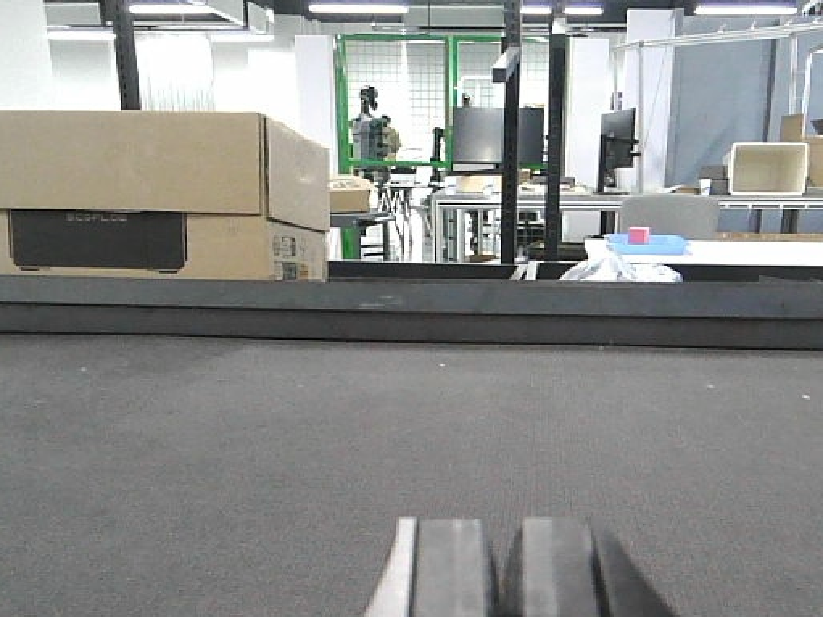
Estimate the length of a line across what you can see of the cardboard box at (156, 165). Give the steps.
Actual span ~ 12.4 cm
Edges: (154, 209), (160, 111)
Span in pixels = sqrt((160 - 154)**2 + (209 - 111)**2) = 98 px
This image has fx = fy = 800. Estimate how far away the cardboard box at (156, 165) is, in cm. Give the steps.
Depth = focal length * actual span / span in pixels = 800 * 12.4 / 98 = 101.2 cm
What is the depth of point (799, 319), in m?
0.974
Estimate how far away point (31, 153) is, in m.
1.050
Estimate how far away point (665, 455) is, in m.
0.643
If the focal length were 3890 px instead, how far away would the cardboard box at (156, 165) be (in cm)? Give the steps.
Depth = focal length * actual span / span in pixels = 3890 * 12.4 / 98 = 492.2 cm
